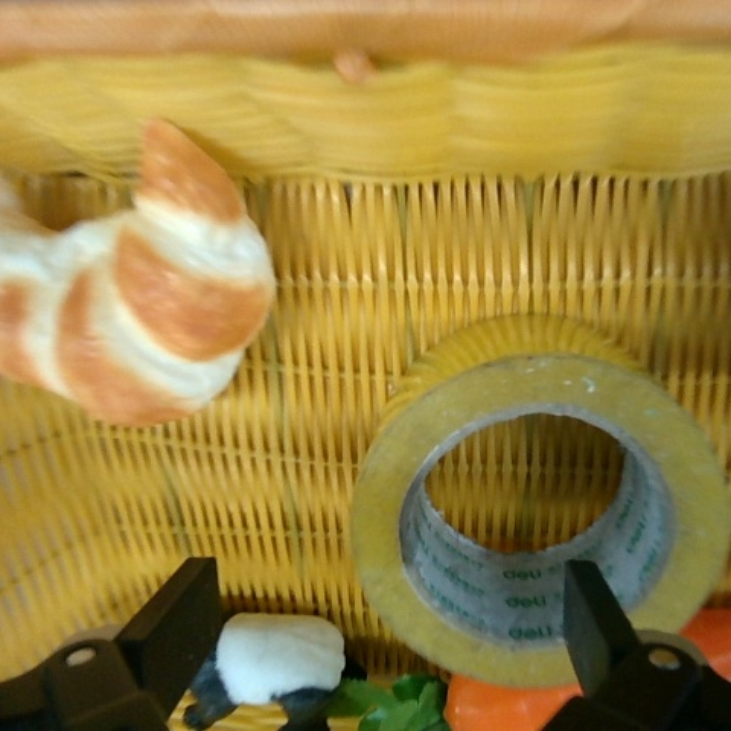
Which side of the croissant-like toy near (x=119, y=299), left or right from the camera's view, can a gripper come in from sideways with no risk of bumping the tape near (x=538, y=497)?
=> left
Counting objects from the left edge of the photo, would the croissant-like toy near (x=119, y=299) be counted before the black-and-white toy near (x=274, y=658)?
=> yes
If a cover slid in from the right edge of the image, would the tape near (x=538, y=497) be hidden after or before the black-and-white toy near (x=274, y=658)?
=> before
